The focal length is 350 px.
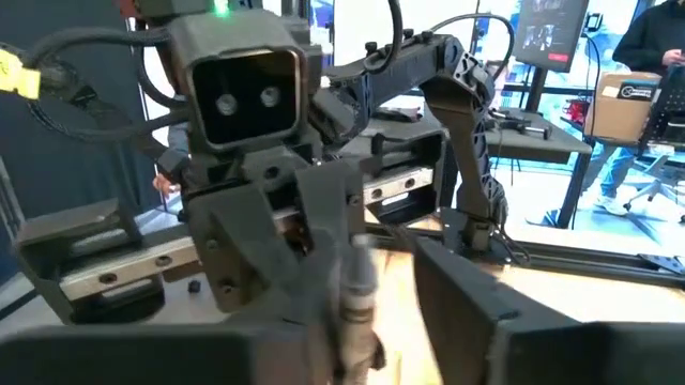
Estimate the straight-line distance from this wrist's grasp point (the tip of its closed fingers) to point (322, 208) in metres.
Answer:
0.038

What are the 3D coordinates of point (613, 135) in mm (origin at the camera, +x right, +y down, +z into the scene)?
(1543, -333, 2001)

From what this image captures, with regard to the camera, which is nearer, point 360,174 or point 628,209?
point 360,174

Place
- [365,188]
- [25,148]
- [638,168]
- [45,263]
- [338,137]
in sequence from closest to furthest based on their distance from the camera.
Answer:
[45,263] < [365,188] < [338,137] < [25,148] < [638,168]

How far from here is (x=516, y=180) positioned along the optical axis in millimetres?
3345

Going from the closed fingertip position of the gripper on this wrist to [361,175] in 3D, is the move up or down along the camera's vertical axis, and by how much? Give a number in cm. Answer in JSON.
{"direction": "up", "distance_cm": 2.6}

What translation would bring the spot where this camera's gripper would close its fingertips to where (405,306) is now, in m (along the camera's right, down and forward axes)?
(0.080, 0.166, 0.450)

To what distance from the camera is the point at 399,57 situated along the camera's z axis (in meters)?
0.338

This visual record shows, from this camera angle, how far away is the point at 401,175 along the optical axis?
0.183 metres

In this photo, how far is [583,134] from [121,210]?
2543 millimetres

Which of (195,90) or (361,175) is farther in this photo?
(361,175)

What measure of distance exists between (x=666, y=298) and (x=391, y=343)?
19.88 inches

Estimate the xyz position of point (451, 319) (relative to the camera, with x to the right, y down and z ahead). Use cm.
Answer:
(2.3, 2.8, 7.7)

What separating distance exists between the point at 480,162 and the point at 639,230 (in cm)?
288.8

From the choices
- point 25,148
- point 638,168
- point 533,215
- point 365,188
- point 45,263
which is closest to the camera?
point 45,263

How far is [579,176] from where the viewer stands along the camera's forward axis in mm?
2333

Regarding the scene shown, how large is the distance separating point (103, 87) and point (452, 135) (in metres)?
2.220

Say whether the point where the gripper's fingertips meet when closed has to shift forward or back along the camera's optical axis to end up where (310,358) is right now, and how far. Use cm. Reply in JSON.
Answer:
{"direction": "back", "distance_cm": 4.8}

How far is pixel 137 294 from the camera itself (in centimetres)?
14.7

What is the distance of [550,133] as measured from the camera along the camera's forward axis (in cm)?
104.7

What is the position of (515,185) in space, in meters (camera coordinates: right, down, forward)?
(1.553, -0.064, 3.231)

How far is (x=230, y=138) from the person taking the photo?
0.151 m

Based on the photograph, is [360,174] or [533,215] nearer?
[360,174]

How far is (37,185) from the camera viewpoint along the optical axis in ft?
5.959

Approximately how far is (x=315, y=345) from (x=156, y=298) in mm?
120

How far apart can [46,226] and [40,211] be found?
234.0 centimetres

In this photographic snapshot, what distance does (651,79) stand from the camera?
1834 mm
